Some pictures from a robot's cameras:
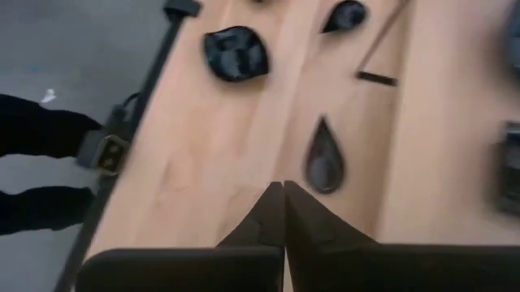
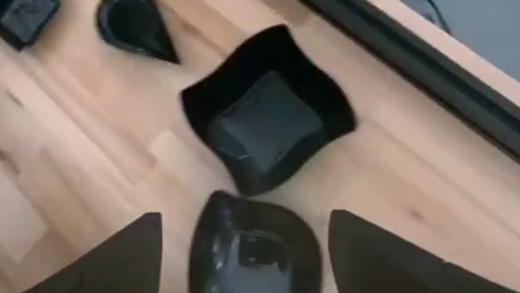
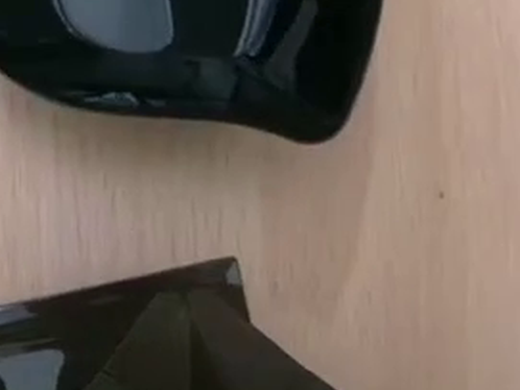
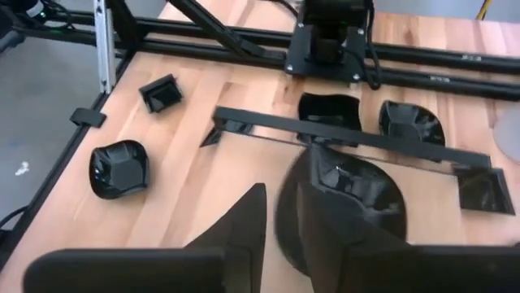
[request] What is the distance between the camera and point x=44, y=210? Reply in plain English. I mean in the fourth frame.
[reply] It's 373 millimetres away.
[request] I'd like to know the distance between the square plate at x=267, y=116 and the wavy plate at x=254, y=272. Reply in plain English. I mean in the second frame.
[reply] Somewhere around 106 millimetres.
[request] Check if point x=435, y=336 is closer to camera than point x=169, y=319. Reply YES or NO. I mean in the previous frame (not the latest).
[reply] NO
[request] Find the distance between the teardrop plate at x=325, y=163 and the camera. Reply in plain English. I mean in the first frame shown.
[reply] That's 327 millimetres.
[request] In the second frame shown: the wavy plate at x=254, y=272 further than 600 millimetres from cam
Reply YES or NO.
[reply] NO
